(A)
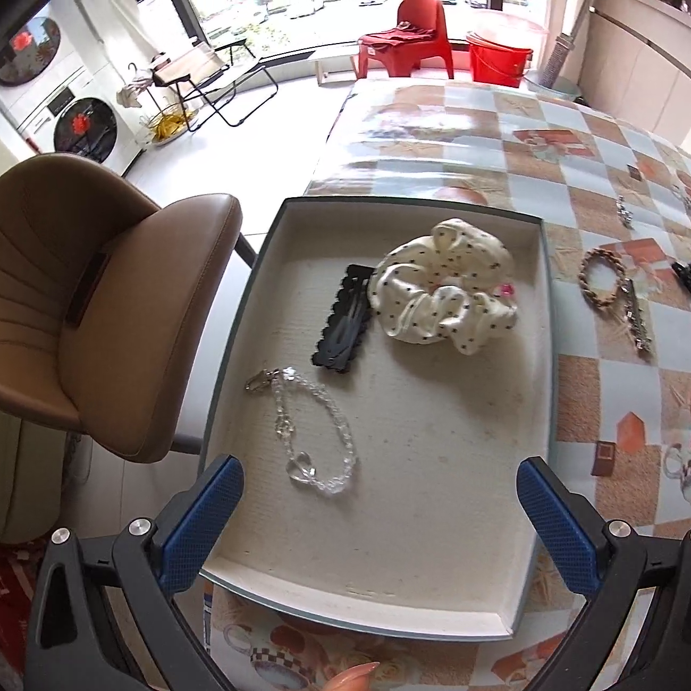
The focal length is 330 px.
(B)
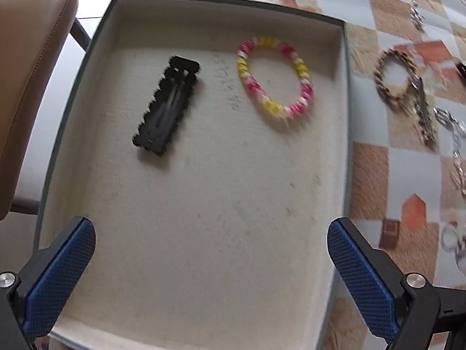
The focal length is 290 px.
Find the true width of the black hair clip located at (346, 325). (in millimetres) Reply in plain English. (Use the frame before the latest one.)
Around 29 mm, I'd say.

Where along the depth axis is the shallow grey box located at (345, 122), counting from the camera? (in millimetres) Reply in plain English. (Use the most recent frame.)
Depth: 195 mm.

